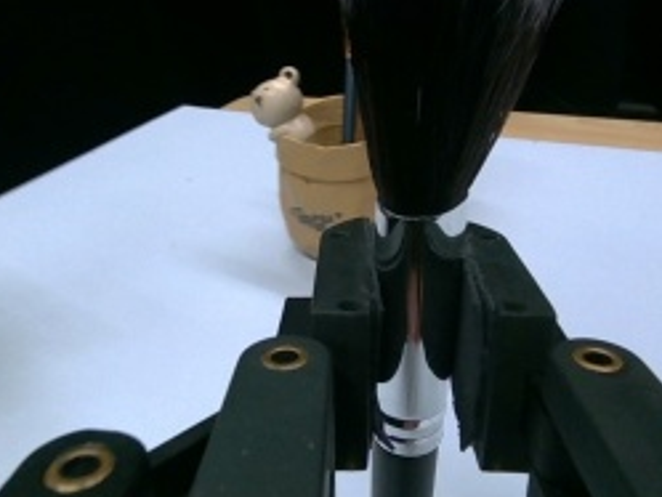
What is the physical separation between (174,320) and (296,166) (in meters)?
0.106

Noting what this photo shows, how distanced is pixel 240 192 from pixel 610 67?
4.792ft

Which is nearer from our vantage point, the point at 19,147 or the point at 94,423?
the point at 94,423

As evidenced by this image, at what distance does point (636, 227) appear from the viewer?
30.4 cm

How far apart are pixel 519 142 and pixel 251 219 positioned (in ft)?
0.664

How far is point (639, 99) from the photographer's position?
1.830 metres

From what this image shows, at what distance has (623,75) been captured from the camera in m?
1.546

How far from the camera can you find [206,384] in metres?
0.267

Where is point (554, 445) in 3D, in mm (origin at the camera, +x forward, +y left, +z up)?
(69, -27, -24)

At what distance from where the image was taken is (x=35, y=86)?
1118 mm

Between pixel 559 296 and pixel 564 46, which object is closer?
pixel 559 296

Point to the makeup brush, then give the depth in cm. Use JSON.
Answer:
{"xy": [442, 75], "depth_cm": 6.0}

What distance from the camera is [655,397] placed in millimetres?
61

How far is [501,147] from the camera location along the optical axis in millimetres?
415

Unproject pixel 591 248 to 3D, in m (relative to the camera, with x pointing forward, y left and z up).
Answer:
(0.296, -0.137, 0.000)

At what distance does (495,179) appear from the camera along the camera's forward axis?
1.239ft

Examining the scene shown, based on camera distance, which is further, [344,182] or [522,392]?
[344,182]

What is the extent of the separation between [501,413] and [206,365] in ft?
0.728
